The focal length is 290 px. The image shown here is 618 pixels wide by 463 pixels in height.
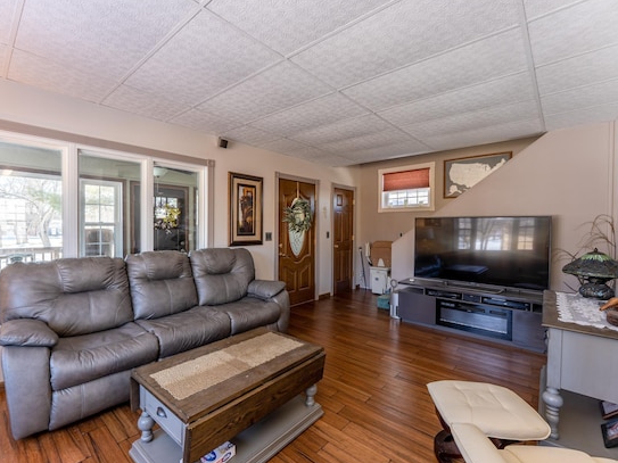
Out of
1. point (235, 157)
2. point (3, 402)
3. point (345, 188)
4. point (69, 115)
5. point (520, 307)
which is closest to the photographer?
point (3, 402)

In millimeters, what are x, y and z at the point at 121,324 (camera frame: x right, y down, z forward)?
(-1596, 790, 2448)

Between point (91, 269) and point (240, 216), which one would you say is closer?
point (91, 269)

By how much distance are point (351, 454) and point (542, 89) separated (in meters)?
3.00

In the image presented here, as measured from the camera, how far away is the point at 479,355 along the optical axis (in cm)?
309

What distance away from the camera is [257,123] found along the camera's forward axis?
3.19m

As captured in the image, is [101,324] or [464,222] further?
[464,222]

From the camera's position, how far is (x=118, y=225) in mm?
3003

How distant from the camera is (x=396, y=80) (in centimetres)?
225

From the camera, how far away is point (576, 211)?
10.9 ft

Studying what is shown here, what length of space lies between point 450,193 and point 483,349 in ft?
8.32

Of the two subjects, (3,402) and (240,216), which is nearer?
(3,402)

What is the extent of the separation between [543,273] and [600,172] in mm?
1188

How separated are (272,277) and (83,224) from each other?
2.48m

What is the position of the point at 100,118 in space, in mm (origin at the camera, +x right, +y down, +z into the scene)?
(-2017, -1090, 2759)

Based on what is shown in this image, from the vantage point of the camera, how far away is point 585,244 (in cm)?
328

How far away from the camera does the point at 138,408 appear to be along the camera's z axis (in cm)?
176

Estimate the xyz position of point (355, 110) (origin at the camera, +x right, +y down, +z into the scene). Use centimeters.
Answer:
(45, -118, 285)

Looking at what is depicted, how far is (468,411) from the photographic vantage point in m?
1.52

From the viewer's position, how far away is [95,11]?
58.8 inches

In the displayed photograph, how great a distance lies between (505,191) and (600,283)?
5.32 feet

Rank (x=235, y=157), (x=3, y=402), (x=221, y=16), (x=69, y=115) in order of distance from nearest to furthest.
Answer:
1. (x=221, y=16)
2. (x=3, y=402)
3. (x=69, y=115)
4. (x=235, y=157)

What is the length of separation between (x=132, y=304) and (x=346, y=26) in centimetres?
273
